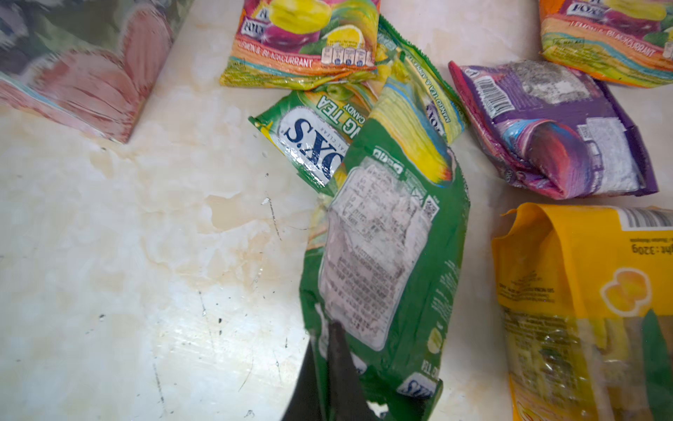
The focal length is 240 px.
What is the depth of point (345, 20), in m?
0.180
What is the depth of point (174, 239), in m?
0.189
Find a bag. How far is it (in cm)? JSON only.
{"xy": [302, 42], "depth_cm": 18.4}
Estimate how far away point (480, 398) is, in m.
0.176
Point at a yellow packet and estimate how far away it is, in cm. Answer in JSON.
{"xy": [583, 260], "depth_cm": 13.8}
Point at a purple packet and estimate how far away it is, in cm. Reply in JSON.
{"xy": [562, 141], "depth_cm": 16.4}
